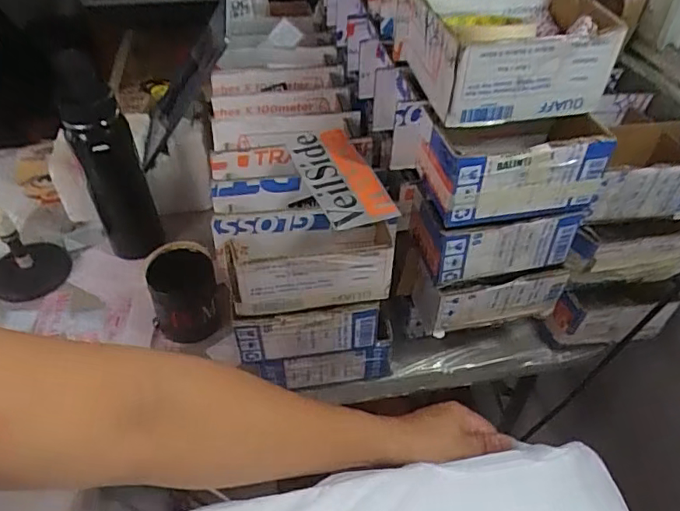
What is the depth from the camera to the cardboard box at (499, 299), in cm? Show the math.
Opposite edges: (412, 298), (556, 303)
Physical size across the line of sight ≈ 16.7 cm
Apparent size = √((556 − 412)² + (303 − 298)²) = 144 px
Focal length ≈ 530 px
Depth = focal length × physical size ÷ apparent size = 530 × 16.7 ÷ 144 = 61.5 cm
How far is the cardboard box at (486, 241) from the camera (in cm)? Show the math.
Opposite edges: (410, 227), (570, 249)
Physical size across the line of sight ≈ 17.1 cm
Apparent size = √((570 − 410)² + (249 − 227)²) = 162 px
Depth = focal length × physical size ÷ apparent size = 530 × 17.1 ÷ 162 = 55.9 cm
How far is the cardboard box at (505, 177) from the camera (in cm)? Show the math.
Opposite edges: (417, 166), (612, 155)
Physical size across the line of sight ≈ 19.0 cm
Apparent size = √((612 − 417)² + (166 − 155)²) = 195 px
Depth = focal length × physical size ÷ apparent size = 530 × 19.0 ÷ 195 = 51.6 cm
